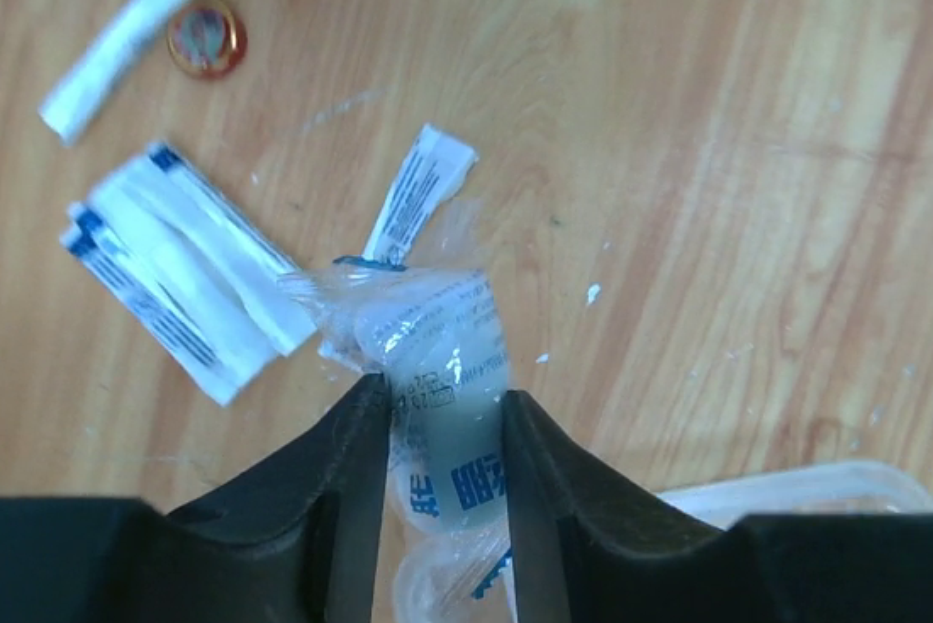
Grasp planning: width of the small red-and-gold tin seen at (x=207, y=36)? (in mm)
About 26 millimetres
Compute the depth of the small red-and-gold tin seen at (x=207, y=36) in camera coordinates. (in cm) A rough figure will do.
About 22 centimetres
